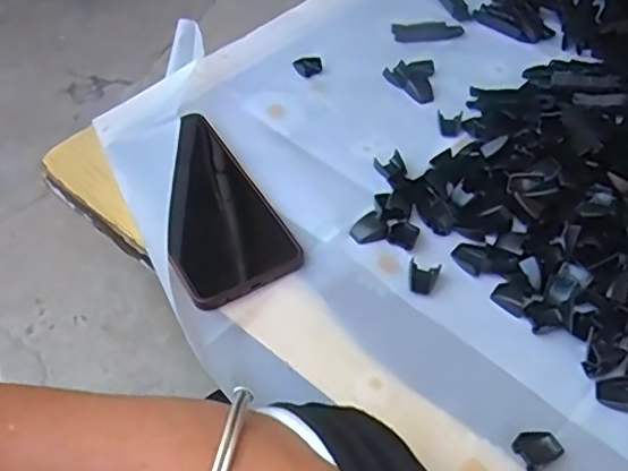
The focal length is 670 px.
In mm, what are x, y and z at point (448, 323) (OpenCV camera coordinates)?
(83, 54, 412)

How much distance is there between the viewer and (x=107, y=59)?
1311mm

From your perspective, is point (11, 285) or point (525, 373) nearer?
point (525, 373)

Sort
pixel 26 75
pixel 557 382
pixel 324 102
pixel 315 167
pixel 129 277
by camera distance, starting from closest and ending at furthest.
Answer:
pixel 557 382 → pixel 315 167 → pixel 324 102 → pixel 129 277 → pixel 26 75

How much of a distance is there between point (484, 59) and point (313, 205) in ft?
0.76

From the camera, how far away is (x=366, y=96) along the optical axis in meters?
0.55

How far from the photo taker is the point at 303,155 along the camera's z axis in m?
0.50

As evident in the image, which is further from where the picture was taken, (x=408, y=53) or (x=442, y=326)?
(x=408, y=53)

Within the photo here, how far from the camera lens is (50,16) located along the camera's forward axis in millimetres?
1339

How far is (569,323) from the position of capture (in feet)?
1.33

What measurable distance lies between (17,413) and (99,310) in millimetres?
707

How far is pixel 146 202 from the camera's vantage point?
1.434ft

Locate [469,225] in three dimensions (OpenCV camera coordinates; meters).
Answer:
(0.106, -0.007, 0.454)

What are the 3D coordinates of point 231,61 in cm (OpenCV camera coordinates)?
(-7.0, -14.8, 56.9)

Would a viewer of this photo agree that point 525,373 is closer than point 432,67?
Yes

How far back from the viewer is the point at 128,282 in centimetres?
96.6

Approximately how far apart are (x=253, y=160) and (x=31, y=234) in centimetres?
66.4

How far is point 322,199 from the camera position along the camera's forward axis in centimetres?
46.7

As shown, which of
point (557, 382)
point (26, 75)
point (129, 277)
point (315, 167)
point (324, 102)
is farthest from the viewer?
point (26, 75)

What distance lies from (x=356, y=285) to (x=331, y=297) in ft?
0.06

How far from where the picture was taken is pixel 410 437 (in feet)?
1.19

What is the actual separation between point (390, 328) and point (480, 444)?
84 mm

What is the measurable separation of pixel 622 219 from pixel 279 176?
0.763ft
